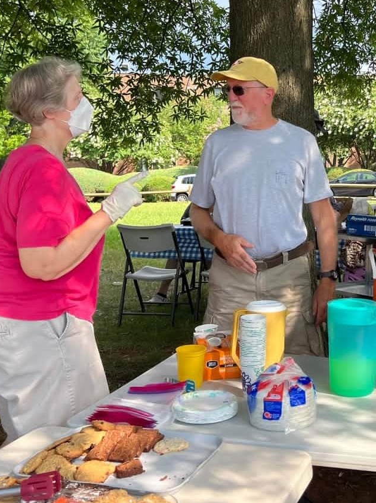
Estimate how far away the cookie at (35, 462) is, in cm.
156.9
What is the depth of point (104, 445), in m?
1.626
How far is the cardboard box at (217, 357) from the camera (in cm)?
223.0
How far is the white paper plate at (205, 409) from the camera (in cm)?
188.7
